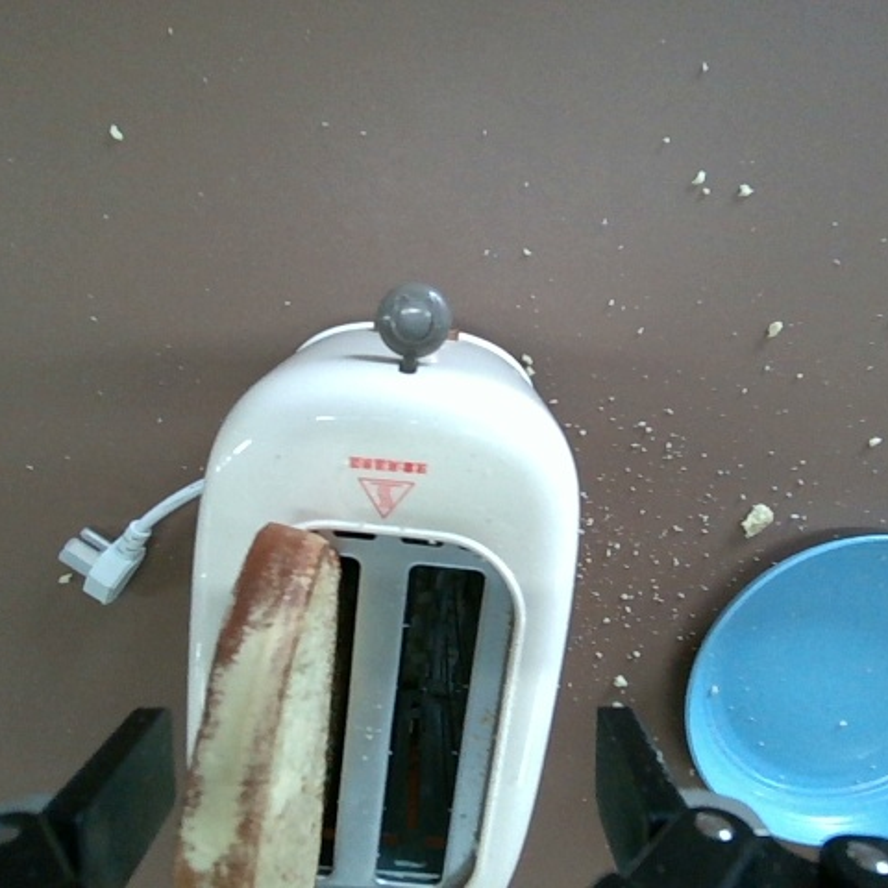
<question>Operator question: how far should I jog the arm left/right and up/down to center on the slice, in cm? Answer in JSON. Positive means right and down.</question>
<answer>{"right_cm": -2.8, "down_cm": 1.5}</answer>
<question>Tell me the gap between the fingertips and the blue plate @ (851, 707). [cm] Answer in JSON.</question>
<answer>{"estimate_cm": 37.3}</answer>
